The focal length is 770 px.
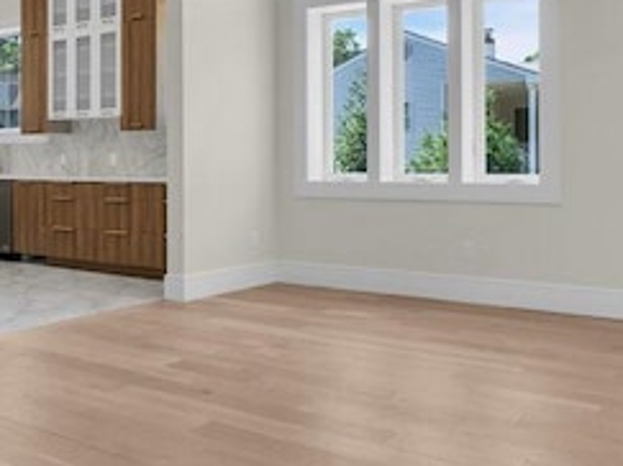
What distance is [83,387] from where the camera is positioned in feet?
10.6

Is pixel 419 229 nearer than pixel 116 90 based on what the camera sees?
Yes

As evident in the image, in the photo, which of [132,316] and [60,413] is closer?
[60,413]

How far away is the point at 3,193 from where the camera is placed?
735 centimetres

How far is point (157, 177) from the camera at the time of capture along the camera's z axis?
6405 millimetres

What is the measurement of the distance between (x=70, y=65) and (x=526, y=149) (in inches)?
171

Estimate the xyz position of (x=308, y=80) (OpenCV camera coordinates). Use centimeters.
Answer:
(-3, -117, 573)

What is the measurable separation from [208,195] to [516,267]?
2098 millimetres

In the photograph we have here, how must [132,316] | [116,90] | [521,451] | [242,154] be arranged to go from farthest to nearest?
[116,90] > [242,154] > [132,316] > [521,451]

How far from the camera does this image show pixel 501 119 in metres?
5.14

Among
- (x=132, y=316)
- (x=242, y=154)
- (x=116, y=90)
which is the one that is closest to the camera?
(x=132, y=316)

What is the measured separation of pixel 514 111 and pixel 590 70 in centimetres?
58

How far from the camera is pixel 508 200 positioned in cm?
497

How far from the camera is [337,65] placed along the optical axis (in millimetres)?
5888

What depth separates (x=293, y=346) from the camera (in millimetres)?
3973

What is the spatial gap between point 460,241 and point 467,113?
857mm

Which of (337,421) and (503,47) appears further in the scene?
(503,47)

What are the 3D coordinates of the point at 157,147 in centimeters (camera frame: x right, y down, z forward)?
(-149, -84, 721)

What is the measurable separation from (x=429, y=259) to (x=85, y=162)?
4.09m

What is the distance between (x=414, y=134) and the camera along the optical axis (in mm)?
5537

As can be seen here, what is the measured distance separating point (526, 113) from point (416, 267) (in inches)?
50.0

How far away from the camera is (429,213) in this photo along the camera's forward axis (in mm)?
5307

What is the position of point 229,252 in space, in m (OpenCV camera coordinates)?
(-0.61, 0.12, 5.58)
